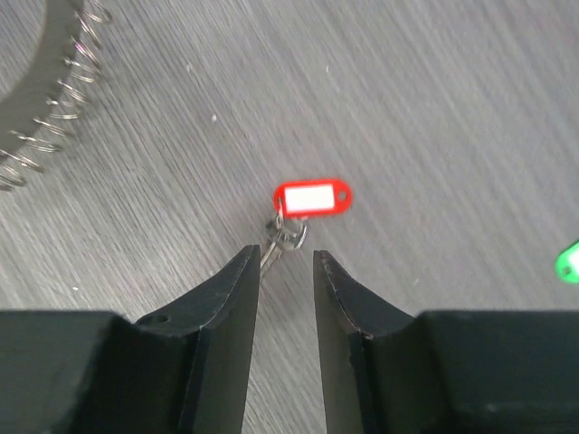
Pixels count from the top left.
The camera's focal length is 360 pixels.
1. Suppose the image were accidentally flipped horizontally. Would the green key seen at <564, 273> then show up to the left or right of the red key seen at <312, 198>?
left
2. A lid slides in horizontally and hides the green key seen at <564, 273> only after hiding the red key seen at <312, 198>. From which side of the image does it enter: right or left?
left
